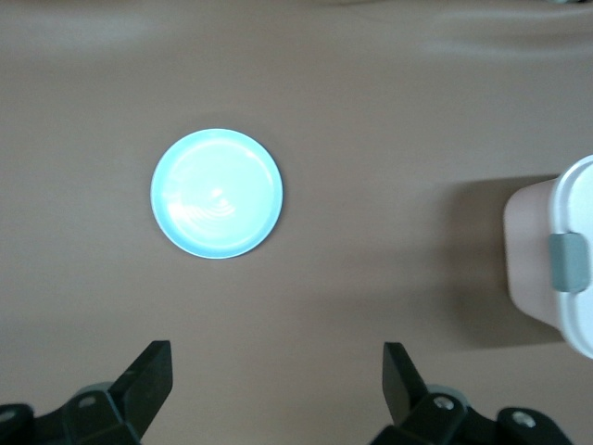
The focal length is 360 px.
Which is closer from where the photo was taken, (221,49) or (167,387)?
(167,387)

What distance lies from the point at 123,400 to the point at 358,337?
0.461m

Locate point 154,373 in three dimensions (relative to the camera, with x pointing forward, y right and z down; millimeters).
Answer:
(134, -55, 55)

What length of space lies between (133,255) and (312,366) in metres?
0.310

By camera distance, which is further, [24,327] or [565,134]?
[565,134]

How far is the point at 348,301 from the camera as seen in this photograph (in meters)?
0.537

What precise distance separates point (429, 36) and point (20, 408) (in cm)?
62.6

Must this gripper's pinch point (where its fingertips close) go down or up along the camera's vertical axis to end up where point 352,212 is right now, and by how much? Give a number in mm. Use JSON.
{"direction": "up", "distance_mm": 83}

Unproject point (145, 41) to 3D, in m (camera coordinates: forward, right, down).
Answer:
(0.526, -0.227, -0.274)

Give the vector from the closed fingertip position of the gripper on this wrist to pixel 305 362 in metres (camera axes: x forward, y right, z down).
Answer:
(0.369, 0.019, 0.139)

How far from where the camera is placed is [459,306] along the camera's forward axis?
0.544 metres

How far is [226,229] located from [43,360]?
0.326 meters

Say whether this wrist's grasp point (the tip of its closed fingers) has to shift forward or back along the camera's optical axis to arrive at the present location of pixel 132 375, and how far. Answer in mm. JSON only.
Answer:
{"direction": "back", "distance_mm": 44}

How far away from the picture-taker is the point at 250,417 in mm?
529

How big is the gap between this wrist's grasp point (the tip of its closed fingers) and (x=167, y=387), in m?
0.048

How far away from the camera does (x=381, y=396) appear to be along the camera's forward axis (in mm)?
538

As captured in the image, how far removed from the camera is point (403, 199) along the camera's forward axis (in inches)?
21.33

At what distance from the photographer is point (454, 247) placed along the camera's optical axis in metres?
0.545

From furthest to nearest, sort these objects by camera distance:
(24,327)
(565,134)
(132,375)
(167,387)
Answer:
(565,134), (24,327), (167,387), (132,375)

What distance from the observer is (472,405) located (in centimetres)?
54.4

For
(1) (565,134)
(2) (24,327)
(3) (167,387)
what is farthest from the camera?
(1) (565,134)

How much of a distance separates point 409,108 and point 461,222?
7.58 inches

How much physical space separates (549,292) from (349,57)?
41.9cm

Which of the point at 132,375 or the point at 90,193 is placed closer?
the point at 132,375

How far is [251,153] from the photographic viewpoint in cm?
52.5

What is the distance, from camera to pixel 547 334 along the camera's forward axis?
21.67 inches

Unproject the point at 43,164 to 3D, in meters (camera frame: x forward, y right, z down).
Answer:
(0.518, -0.373, -0.090)
